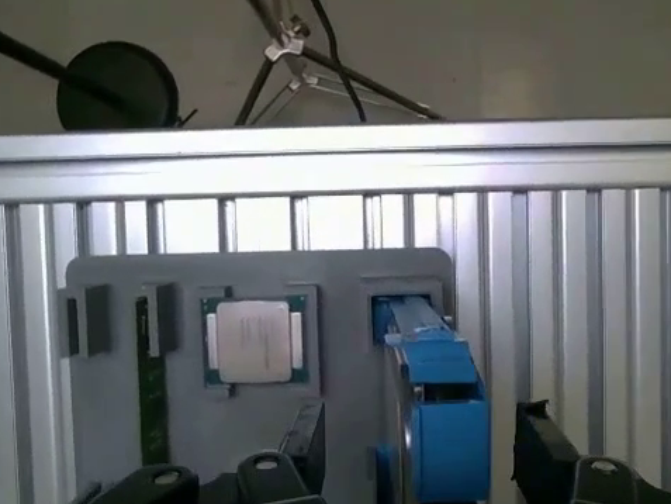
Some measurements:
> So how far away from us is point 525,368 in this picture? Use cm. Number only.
29.8
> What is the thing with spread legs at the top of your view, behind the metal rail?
A tripod or stand base
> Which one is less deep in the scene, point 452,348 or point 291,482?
point 291,482
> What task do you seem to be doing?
Handling computer parts in a grey holder
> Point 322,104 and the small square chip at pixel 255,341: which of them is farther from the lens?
point 322,104
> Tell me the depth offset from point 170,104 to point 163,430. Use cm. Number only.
-80.7
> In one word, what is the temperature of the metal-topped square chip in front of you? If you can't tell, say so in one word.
Unknown
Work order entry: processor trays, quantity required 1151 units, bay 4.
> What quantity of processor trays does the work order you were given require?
1151 units
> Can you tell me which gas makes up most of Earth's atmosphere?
Nitrogen
